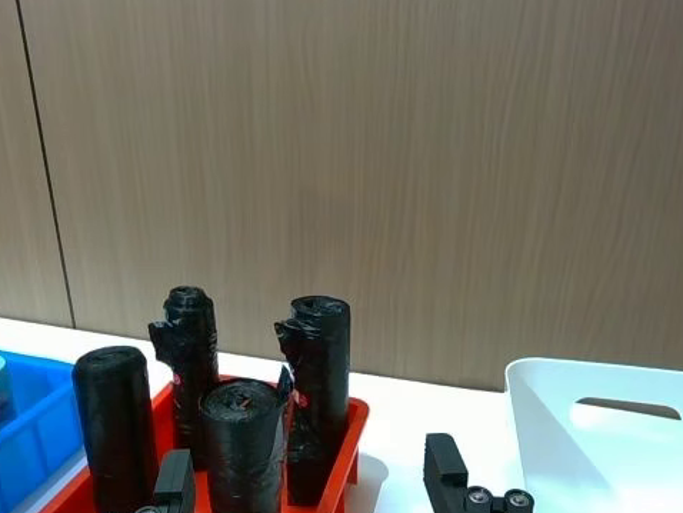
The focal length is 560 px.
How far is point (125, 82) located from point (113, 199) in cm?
13.7

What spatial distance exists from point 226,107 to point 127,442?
1.223 feet

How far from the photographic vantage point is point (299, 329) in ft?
1.338

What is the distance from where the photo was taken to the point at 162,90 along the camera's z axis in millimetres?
601

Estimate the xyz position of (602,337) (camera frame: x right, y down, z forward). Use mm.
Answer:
(258, 82, 575)

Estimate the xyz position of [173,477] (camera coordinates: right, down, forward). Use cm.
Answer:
(-4.4, 5.8, 14.1)

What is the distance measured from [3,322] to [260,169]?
452mm

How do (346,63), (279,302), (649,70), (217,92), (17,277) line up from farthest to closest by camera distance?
(17,277) > (279,302) > (217,92) > (346,63) > (649,70)

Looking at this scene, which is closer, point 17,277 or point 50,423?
point 50,423

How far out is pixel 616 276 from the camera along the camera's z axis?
55.3 centimetres

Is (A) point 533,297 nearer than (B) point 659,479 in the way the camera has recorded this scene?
No

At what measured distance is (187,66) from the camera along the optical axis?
58.6cm

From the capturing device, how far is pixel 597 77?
50.6 cm

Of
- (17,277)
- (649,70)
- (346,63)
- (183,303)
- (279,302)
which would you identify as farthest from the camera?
(17,277)

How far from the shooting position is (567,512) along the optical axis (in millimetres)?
448

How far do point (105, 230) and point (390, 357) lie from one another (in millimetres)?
378

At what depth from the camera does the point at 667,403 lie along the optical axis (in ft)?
1.434

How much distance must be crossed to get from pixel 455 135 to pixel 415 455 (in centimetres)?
30.1

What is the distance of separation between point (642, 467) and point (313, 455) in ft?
0.858

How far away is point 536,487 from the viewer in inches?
18.40

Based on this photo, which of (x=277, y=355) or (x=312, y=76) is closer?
(x=312, y=76)

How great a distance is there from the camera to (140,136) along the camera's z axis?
24.55 inches

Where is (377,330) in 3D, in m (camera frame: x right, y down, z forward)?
(0.040, 0.083, 0.630)
